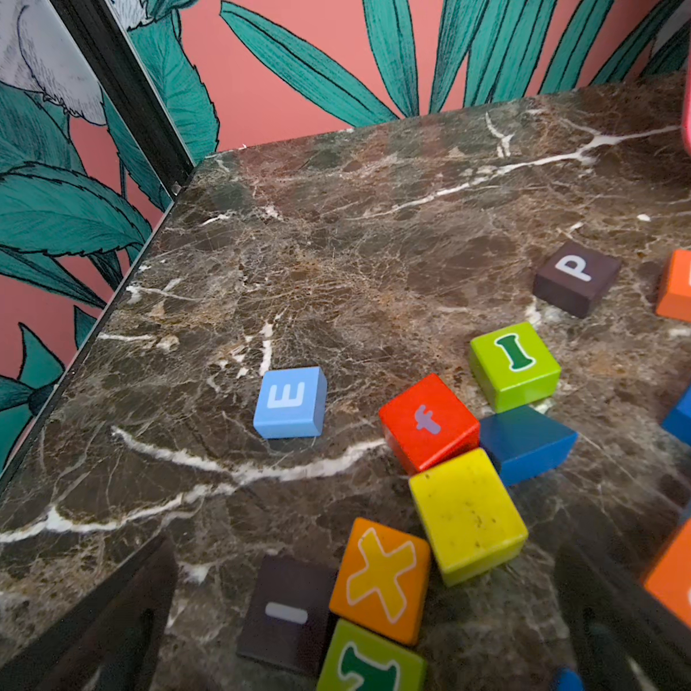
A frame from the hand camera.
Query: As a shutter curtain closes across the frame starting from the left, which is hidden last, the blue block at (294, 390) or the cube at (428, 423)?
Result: the cube
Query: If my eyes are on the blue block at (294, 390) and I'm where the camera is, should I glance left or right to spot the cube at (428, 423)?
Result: right
